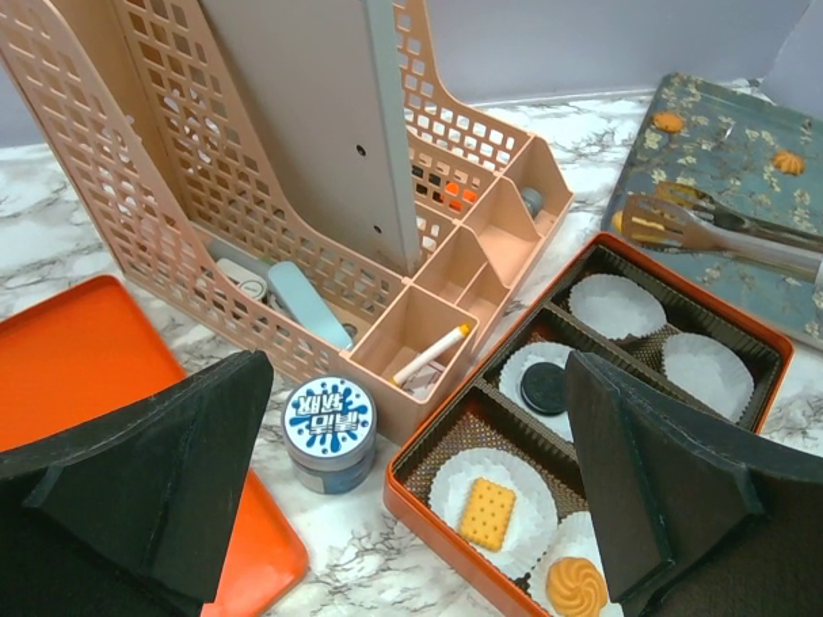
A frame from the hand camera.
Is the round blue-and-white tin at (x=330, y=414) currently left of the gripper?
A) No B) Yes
B
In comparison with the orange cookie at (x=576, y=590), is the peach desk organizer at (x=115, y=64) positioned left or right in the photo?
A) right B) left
B
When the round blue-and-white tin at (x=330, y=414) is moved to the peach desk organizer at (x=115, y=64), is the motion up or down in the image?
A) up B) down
A
